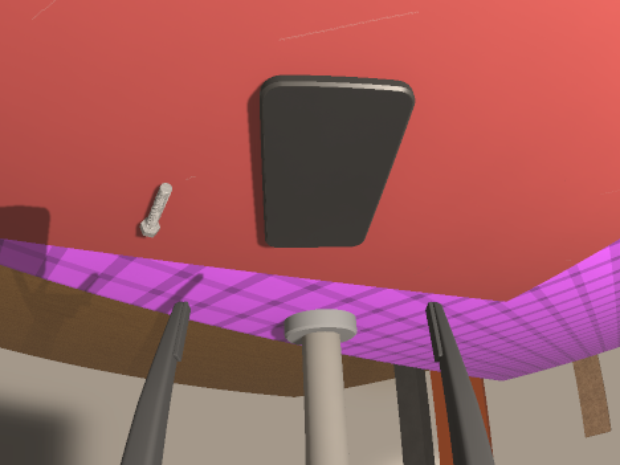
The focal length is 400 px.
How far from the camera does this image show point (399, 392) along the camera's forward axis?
6.203ft

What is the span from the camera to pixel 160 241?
30.0 centimetres

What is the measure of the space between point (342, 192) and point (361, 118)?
0.205ft

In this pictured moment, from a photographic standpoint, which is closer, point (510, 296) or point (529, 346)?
point (510, 296)

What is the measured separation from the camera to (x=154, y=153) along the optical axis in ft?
0.702

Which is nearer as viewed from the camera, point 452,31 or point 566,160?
point 452,31

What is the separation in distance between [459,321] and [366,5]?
0.486m

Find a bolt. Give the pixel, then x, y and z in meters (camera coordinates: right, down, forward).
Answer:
[160,200], at (-0.092, -0.021, 0.237)

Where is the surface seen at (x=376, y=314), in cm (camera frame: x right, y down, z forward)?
(8.3, 10.1, 48.3)

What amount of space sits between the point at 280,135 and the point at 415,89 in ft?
0.235

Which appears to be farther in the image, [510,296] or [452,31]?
[510,296]

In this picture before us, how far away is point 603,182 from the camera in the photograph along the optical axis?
252mm

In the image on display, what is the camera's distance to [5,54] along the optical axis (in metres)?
0.139

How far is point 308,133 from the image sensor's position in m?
0.200

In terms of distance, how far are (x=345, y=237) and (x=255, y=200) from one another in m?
0.074

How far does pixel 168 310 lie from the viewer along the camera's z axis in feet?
1.429

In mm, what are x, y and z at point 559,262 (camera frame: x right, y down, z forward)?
(272, 29, 379)

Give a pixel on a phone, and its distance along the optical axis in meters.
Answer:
[327,155], 0.216 meters

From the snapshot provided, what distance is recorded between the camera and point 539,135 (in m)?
0.213
